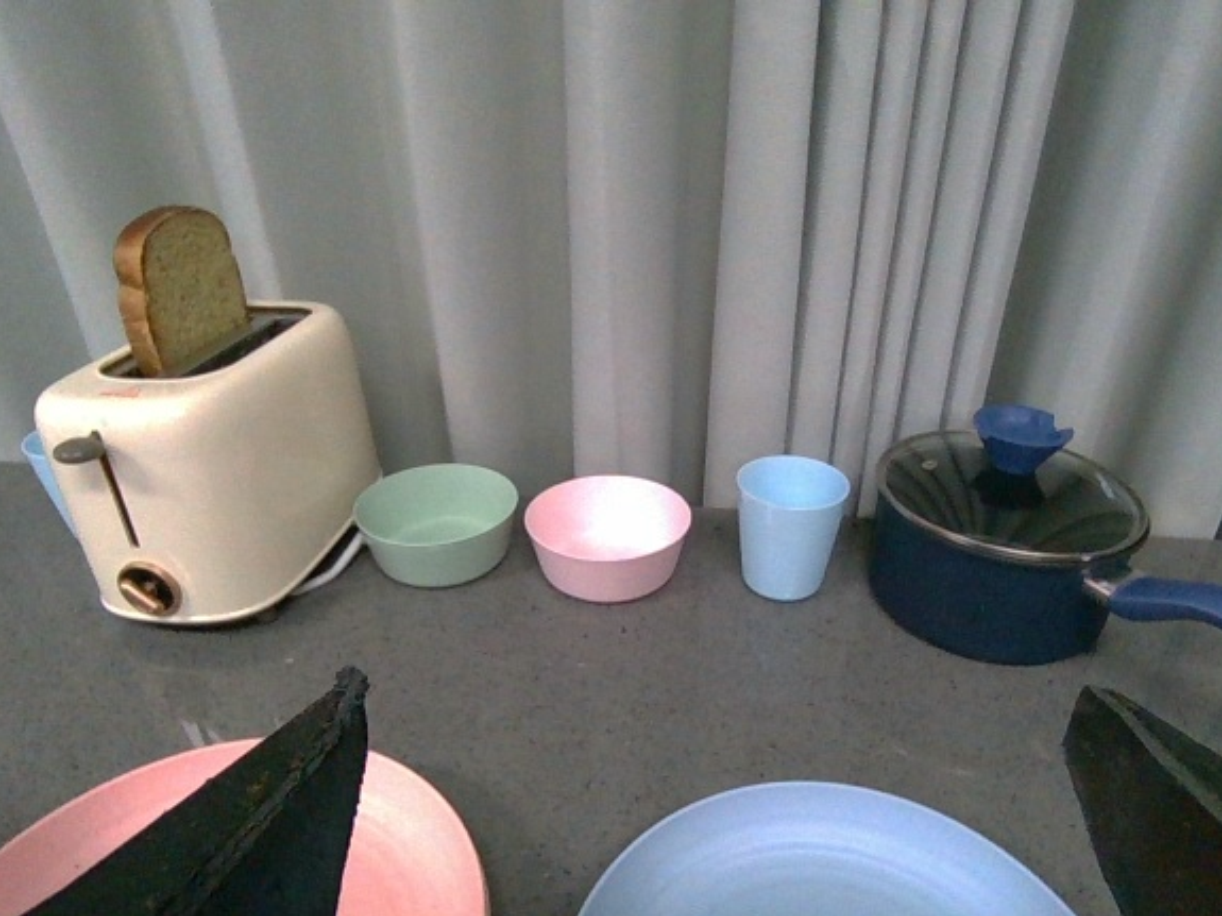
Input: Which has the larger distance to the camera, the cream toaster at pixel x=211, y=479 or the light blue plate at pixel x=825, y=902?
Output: The cream toaster
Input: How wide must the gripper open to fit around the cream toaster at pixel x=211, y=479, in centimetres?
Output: 20.6 centimetres
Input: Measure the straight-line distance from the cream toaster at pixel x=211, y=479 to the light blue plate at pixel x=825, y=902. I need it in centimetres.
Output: 40.4 centimetres
